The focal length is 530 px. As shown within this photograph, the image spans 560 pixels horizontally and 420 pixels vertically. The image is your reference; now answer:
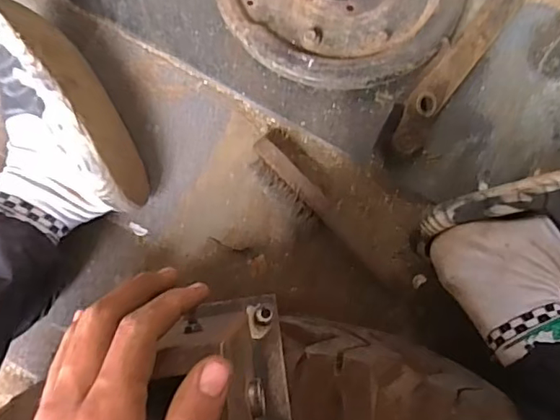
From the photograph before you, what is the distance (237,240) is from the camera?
24.67 inches

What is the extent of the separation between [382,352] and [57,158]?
38.1cm

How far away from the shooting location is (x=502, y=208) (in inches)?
20.25

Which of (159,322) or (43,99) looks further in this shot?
(43,99)

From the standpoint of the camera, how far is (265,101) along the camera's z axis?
2.068 ft

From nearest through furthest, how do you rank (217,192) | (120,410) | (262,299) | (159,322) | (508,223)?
1. (120,410)
2. (159,322)
3. (262,299)
4. (508,223)
5. (217,192)

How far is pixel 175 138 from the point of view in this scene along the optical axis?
0.642 metres

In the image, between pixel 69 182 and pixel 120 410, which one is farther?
pixel 69 182

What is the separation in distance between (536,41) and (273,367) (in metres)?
0.484

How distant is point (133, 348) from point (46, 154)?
383 mm

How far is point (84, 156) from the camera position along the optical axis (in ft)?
1.835

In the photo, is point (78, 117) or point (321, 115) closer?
point (78, 117)

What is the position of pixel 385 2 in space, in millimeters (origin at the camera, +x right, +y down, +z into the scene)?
(121, -238, 604)

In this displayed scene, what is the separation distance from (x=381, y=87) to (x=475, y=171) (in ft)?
0.488

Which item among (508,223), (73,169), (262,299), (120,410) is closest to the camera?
(120,410)

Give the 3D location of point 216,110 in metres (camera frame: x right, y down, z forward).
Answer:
(-0.073, -0.117, 0.636)

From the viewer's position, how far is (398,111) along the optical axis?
57.5 centimetres

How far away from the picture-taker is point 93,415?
9.30 inches

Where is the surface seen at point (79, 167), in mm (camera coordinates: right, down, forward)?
(-203, -43, 566)

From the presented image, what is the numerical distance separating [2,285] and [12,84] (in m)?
0.202

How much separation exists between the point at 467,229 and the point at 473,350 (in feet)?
0.474

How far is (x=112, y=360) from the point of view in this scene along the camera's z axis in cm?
25.3

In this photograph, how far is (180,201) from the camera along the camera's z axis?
0.634 meters
